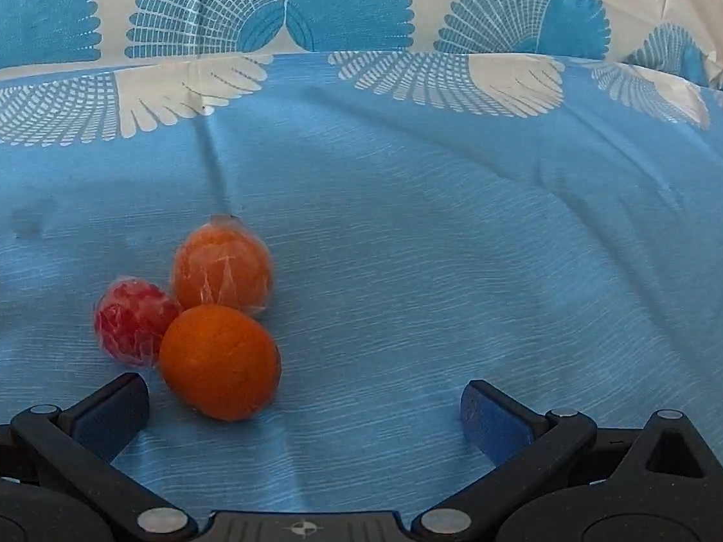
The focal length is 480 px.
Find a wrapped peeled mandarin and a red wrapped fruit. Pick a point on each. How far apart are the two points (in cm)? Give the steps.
Wrapped peeled mandarin: at (223, 275), depth ≈ 15.5 cm
Red wrapped fruit: at (135, 322), depth ≈ 14.7 cm
Offset across the image ≈ 3.2 cm
Depth offset = 15.5 − 14.7 = 0.8 cm
Distance = √(offset across the image² + depth offset²) = √(3.2² + 0.8²) = 3.3 cm
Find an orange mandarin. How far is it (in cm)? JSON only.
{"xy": [220, 362], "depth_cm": 12.8}
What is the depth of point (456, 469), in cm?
12.8
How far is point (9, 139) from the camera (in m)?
0.280
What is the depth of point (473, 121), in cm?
31.9
